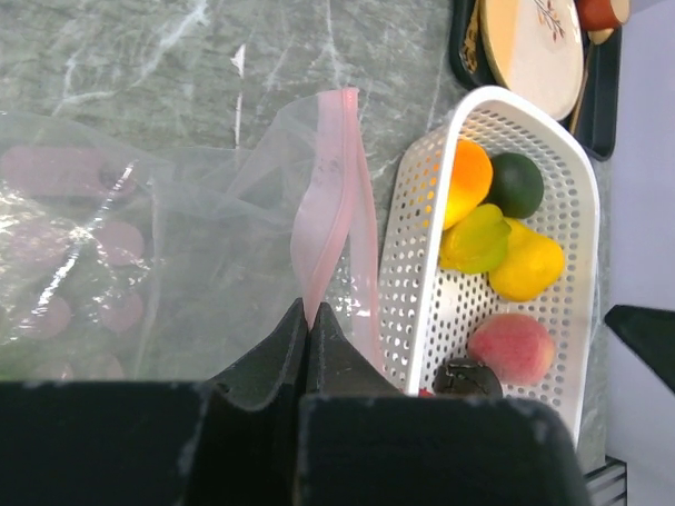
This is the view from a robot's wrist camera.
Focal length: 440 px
est. distance the surface at (631, 141) to the surface at (242, 266) (millimeters)	675
depth to the surface at (468, 138) (millimeters)	428
closer to viewer the surface at (556, 266) vs the surface at (624, 356)	surface at (556, 266)
